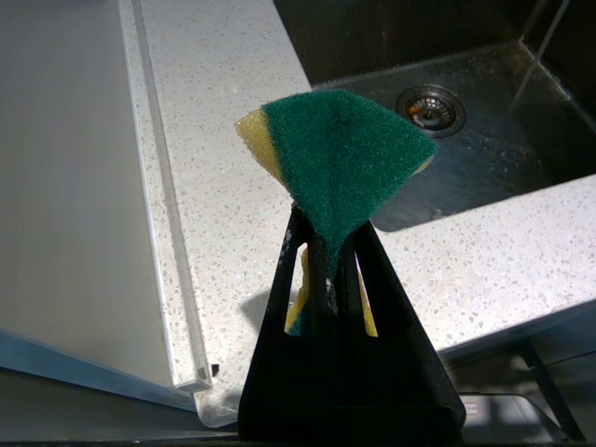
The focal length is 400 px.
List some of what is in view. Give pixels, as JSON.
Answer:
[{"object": "folded green-and-yellow scrubbing sponge", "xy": [338, 154]}]

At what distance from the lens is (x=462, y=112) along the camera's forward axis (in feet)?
1.890

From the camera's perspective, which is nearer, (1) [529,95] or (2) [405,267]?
(2) [405,267]

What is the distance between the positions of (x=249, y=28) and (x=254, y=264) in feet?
0.726

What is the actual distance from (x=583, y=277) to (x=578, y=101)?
457 mm

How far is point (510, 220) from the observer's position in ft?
0.910

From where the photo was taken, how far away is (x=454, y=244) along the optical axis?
27.0cm

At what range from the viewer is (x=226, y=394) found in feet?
0.707

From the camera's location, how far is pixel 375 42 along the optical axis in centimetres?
56.2

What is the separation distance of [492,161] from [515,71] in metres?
0.185

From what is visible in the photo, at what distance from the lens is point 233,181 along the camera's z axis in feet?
0.881

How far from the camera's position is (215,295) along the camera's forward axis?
0.771 feet

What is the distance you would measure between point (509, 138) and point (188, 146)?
18.65 inches

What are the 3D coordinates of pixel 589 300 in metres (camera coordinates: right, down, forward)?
(0.188, 0.050, 0.261)

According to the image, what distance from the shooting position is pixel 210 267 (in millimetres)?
241

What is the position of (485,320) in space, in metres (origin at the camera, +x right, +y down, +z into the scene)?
(0.116, 0.060, 0.250)

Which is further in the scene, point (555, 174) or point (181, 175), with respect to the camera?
point (555, 174)
